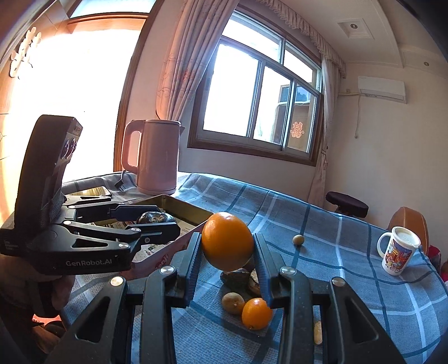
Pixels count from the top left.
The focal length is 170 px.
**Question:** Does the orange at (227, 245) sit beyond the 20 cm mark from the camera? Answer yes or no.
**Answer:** no

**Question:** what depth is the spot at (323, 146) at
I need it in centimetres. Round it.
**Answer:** approximately 211 cm

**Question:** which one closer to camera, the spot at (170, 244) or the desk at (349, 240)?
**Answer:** the spot at (170, 244)

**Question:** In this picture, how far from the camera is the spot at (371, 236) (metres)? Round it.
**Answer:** approximately 0.34 m

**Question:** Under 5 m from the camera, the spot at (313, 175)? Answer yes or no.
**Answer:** yes

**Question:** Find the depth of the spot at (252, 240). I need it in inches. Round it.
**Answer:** approximately 4 in

